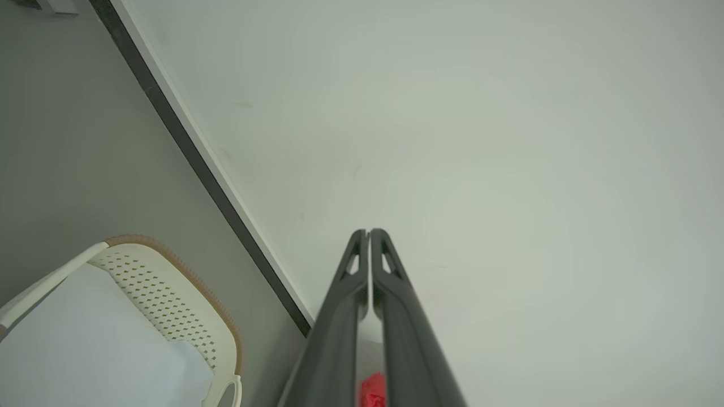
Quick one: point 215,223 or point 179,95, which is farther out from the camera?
Probably point 215,223.
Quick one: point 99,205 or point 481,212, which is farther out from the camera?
Probably point 481,212.
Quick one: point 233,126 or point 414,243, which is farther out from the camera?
Probably point 414,243.
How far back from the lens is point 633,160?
Somewhere near 21 inches.
